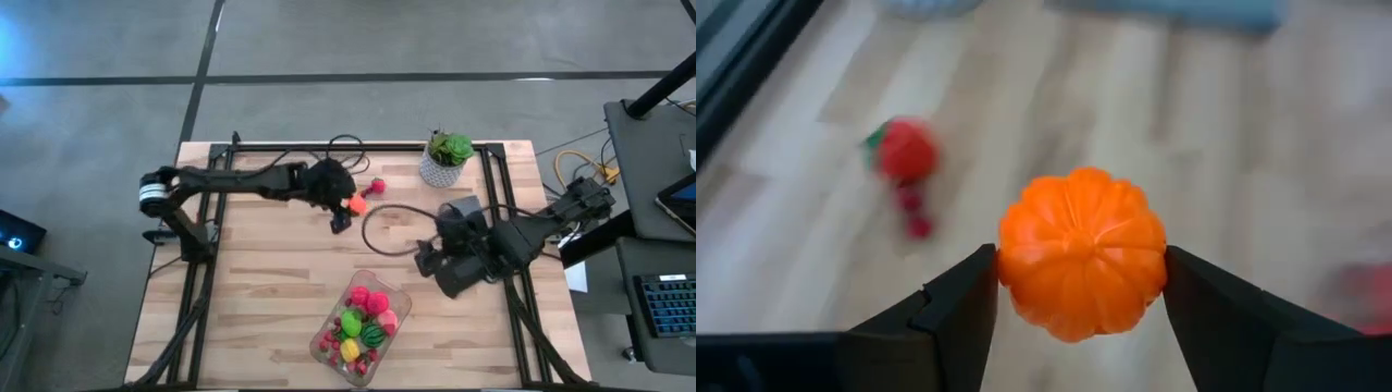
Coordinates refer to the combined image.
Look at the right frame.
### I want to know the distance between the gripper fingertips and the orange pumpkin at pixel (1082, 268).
2.0 centimetres.

